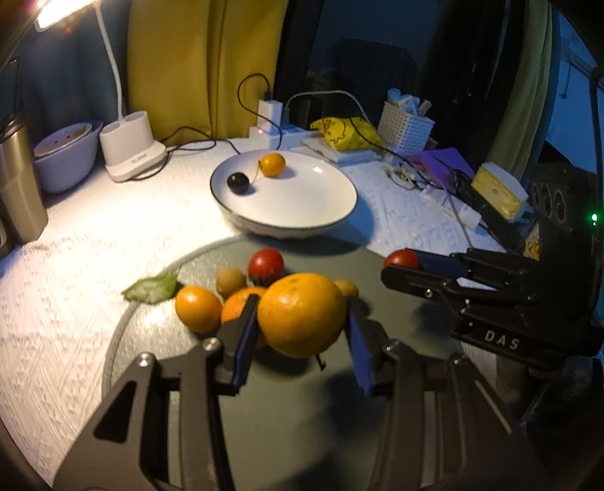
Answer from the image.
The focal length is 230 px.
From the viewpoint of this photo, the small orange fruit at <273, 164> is 29 cm away.
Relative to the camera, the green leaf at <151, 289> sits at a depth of 16 cm.
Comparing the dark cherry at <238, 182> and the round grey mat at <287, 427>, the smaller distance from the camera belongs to the round grey mat.
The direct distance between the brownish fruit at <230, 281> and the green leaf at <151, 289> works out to 8 cm.
